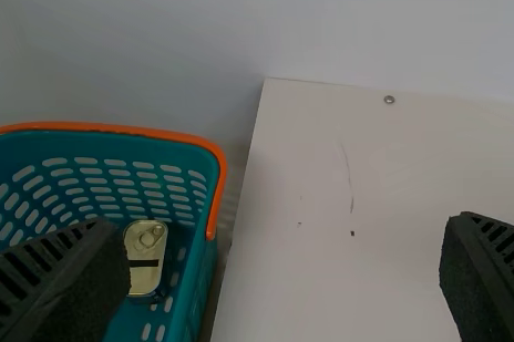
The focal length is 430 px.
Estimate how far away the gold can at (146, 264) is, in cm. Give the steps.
Physical span ≈ 9.9 cm
Opposite edges: (146, 220), (146, 296)
Apparent span = 296 − 220 = 76 px
Depth = focal length × physical span / apparent span = 430 × 9.9 / 76 = 56.0 cm
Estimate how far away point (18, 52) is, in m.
0.574
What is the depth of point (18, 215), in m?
0.484
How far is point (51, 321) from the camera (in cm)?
7.9
